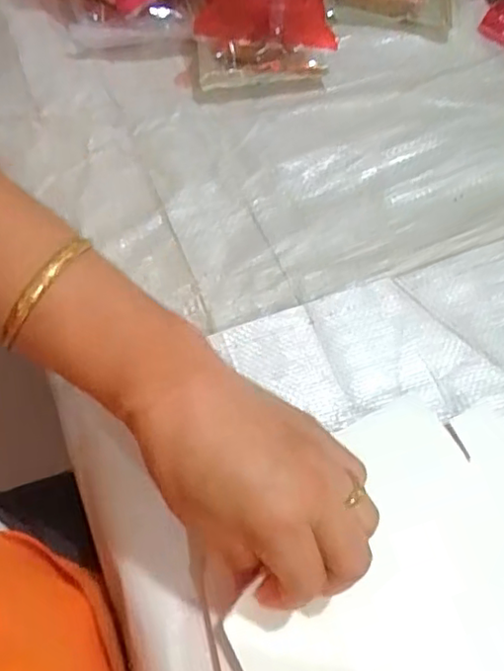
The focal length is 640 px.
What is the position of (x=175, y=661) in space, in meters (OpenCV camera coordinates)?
(-0.039, 0.169, 0.344)

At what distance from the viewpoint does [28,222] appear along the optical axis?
0.988 ft

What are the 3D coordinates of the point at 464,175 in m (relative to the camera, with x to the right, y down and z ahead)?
(0.161, -0.121, 0.472)

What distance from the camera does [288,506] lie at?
0.934 ft

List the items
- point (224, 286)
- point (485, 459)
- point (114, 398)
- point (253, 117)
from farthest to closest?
point (253, 117) > point (224, 286) > point (485, 459) > point (114, 398)

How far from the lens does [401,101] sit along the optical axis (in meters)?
0.50

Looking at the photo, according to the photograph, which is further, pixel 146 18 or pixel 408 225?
pixel 146 18

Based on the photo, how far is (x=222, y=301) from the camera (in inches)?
17.22

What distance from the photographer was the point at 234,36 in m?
0.49

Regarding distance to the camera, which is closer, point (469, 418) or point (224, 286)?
point (469, 418)

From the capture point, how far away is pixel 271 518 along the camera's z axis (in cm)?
28.4

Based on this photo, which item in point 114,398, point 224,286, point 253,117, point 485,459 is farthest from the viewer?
point 253,117

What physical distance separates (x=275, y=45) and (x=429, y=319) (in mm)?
248

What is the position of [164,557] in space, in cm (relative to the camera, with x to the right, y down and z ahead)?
(-5.0, 12.9, 38.2)

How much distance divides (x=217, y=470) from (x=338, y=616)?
121mm

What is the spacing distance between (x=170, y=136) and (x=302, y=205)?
12.0 centimetres

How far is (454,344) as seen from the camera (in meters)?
0.42

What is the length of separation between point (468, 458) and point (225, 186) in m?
0.26

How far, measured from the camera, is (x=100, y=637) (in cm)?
35.9

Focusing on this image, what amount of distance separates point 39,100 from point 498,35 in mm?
384

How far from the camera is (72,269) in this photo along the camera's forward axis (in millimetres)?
297

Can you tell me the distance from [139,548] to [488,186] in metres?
0.35

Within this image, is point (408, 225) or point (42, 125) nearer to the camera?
point (408, 225)
